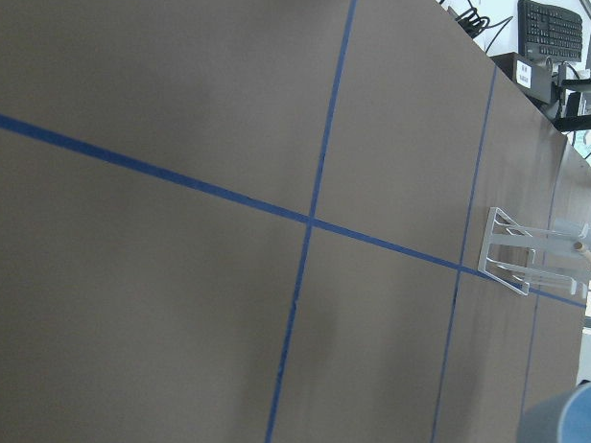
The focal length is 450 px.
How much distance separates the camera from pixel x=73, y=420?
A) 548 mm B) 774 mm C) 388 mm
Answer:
C
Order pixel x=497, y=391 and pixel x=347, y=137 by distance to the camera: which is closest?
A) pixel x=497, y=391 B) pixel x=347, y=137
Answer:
B
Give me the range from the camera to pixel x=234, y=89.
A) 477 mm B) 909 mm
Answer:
A
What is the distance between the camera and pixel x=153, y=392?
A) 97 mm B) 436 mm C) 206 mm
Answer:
B
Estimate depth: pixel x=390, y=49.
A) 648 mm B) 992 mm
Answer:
A
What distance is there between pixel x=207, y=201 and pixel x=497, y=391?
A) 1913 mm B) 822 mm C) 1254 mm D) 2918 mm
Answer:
B
